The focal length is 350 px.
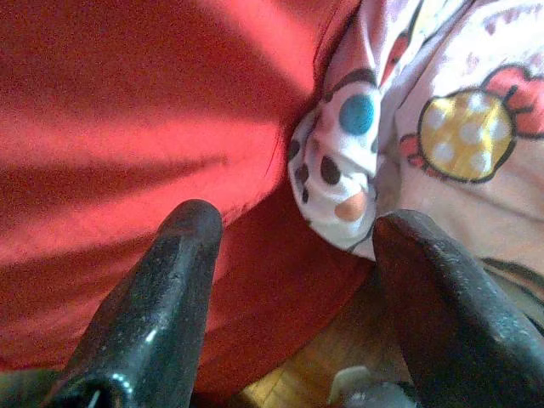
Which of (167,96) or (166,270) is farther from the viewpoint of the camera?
(167,96)

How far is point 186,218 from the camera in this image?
0.292ft

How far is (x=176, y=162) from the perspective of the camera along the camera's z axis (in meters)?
0.14

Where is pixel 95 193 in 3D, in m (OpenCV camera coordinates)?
(-0.059, -0.003, 0.113)

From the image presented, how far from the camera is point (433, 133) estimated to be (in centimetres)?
24.9

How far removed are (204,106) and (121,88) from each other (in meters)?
0.04

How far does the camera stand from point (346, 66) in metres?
0.25

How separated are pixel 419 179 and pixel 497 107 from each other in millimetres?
70

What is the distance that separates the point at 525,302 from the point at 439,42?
0.23 meters

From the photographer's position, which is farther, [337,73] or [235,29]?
[337,73]

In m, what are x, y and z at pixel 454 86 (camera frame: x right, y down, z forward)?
(0.135, -0.086, 0.248)

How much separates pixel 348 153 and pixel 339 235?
0.232 ft

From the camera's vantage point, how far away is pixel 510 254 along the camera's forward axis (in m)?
0.26

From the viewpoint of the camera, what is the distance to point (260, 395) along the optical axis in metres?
0.58

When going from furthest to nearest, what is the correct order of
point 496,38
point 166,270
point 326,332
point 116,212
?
point 326,332, point 496,38, point 116,212, point 166,270

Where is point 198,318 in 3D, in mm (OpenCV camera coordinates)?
(-16, 26, 76)

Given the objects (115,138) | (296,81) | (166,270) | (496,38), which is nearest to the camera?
(166,270)

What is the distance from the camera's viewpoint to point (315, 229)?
0.28 meters

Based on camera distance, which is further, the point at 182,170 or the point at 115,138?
the point at 182,170

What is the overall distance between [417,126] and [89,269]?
236mm

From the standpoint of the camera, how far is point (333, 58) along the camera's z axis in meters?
0.26

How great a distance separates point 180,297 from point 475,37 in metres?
0.30

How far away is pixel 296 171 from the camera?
27.4cm
